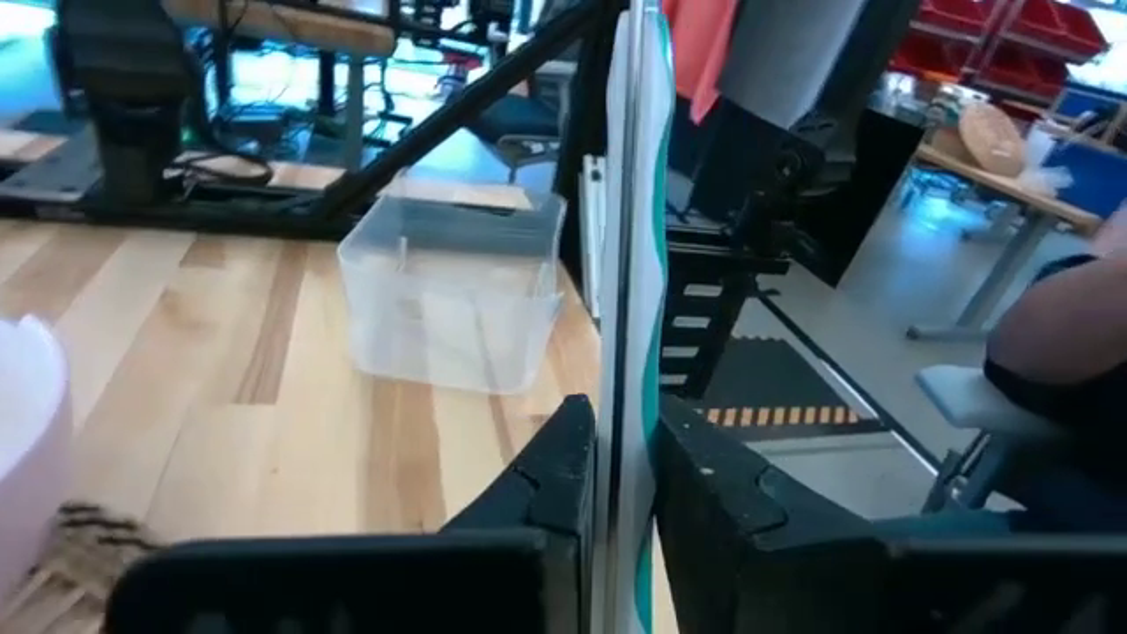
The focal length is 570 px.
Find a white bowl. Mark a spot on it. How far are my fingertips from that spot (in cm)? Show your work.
Where the fingertips would meet: pixel (622, 423), depth ≈ 11.0 cm
White bowl: pixel (32, 361), depth ≈ 20.4 cm
Forward = object depth − fingertip depth = 20.4 − 11.0 = 9.4 cm
Right of the fingertips ≈ -20.4 cm
Down from the fingertips ≈ -0.5 cm
Straight-line distance = √(forward² + right² + down²) = √(9.4² + (-20.4)² + (-0.5)²) = 22.5 cm
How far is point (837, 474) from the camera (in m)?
1.79
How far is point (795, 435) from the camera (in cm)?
192.0
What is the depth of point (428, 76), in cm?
342.7
